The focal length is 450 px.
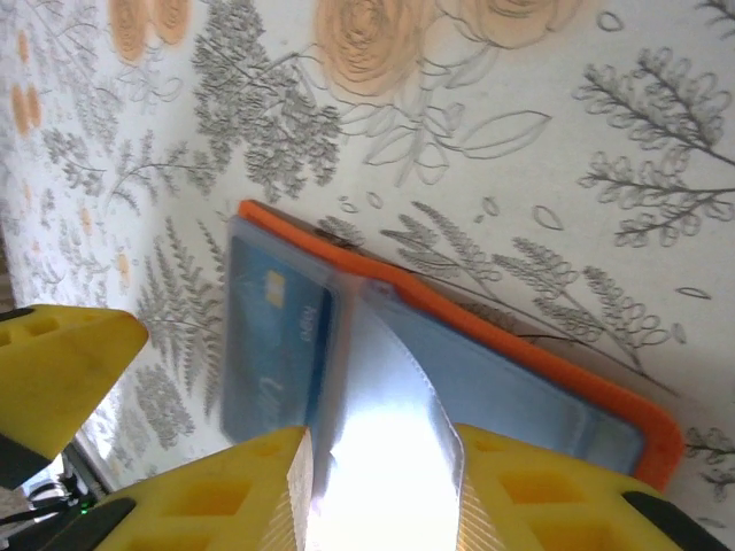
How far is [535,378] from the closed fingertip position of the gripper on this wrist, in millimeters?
36

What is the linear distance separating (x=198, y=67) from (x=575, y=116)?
14.4 centimetres

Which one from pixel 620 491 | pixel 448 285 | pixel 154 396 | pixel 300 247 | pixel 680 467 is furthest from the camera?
pixel 154 396

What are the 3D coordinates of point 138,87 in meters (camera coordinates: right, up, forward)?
(-0.108, 0.087, 0.206)

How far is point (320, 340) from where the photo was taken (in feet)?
0.439

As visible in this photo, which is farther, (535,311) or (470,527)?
(535,311)

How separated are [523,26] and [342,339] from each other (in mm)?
88

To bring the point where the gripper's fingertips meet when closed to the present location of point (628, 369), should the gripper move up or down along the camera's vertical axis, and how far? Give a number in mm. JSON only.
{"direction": "up", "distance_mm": 17}

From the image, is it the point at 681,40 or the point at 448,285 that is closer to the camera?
the point at 681,40

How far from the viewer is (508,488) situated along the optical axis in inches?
2.80

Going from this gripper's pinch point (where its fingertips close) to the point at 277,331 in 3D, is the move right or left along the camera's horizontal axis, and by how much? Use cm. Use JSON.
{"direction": "left", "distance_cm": 3.2}

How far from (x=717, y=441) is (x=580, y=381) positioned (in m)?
0.024

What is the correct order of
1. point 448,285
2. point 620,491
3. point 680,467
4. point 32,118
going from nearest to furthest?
point 620,491, point 680,467, point 448,285, point 32,118

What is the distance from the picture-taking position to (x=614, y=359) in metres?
0.090

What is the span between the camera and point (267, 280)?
0.147 meters

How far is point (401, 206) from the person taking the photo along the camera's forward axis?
0.390ft

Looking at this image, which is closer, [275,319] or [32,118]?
[275,319]

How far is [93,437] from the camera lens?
381mm

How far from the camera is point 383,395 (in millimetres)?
124

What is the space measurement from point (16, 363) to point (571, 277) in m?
0.169

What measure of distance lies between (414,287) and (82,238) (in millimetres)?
277

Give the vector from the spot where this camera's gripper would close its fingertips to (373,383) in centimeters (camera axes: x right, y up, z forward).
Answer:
(0.0, 0.5, 3.2)

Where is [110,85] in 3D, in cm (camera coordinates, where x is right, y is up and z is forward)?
(-13.2, 9.6, 22.5)

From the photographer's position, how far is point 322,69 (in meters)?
0.128

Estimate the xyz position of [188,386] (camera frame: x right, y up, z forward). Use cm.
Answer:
(-9.4, -5.7, 23.0)

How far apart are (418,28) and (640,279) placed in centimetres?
7.5

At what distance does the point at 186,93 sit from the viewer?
17.9 cm
